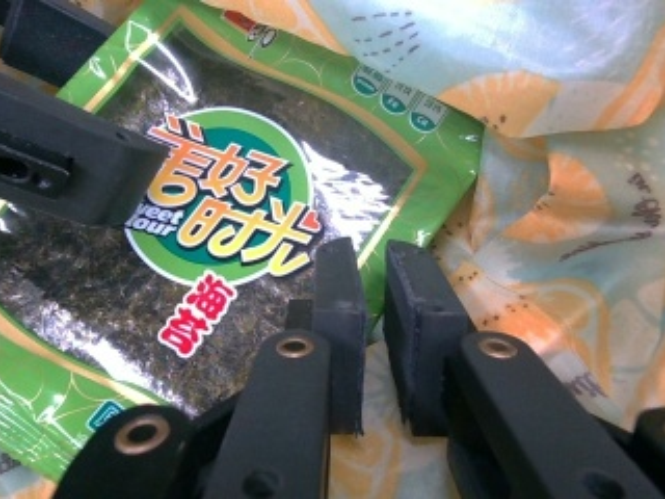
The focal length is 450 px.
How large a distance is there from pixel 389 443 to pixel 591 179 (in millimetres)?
76

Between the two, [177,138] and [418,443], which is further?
[177,138]

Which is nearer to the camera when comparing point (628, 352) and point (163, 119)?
point (628, 352)

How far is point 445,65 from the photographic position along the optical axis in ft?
0.341

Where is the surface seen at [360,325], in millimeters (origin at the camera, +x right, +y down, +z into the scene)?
(5, 12, 73)

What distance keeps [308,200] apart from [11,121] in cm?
6.9

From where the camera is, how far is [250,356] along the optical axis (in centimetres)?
9.6

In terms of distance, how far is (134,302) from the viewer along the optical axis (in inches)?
4.63

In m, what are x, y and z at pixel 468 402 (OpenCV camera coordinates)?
(0.020, 0.022, 0.066)

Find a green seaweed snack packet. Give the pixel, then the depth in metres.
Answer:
[202, 219], 0.125 metres

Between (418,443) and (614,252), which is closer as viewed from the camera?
(418,443)

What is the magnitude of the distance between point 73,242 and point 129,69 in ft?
0.176

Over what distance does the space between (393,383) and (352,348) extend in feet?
0.060

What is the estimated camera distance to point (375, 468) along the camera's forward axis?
8.3cm

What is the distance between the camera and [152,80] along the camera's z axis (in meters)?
0.134

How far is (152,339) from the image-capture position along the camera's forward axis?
11.5 centimetres

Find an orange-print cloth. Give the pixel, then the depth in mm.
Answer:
(618, 208), 105 mm

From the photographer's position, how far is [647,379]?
3.02 inches

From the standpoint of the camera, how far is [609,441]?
0.052 m
